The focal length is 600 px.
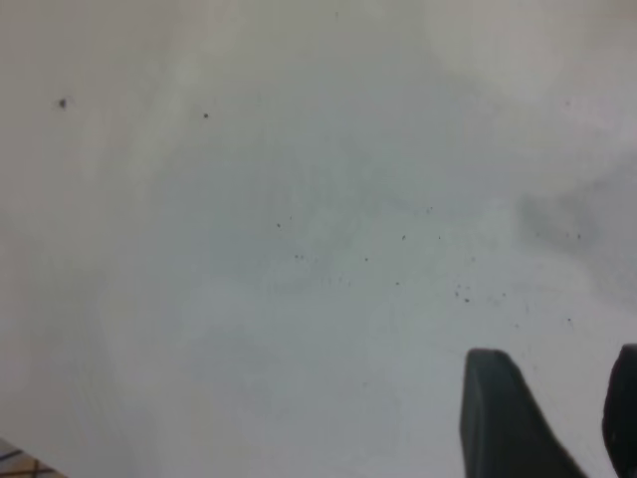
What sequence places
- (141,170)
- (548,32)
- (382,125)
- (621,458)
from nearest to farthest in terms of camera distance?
(621,458), (548,32), (382,125), (141,170)

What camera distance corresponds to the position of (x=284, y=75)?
0.252m

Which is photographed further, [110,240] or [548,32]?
[110,240]

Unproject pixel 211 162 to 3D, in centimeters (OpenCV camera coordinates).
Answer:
(-4.7, -3.7, 27.9)

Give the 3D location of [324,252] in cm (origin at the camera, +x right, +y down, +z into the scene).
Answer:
(0.5, 0.4, 26.7)

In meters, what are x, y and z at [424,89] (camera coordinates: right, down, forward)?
(0.042, -0.059, 0.230)

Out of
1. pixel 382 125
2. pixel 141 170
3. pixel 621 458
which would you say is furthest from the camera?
pixel 141 170

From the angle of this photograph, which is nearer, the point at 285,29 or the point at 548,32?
the point at 548,32

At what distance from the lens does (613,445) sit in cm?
12.5

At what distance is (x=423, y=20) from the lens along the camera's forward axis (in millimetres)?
224

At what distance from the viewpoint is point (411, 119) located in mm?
236

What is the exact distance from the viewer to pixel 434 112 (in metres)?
0.231

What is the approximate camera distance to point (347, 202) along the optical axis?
256 millimetres

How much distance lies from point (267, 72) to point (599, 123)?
0.130 meters

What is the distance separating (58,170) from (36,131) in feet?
0.075

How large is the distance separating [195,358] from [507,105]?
19.6 cm

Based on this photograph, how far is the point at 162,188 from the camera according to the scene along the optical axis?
29.4cm

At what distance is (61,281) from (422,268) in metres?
0.207

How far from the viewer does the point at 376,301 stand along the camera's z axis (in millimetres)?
263

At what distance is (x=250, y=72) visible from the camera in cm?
25.8

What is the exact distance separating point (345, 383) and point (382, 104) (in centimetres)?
12.8

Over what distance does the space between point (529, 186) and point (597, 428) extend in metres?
0.100

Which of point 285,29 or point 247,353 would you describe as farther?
point 247,353
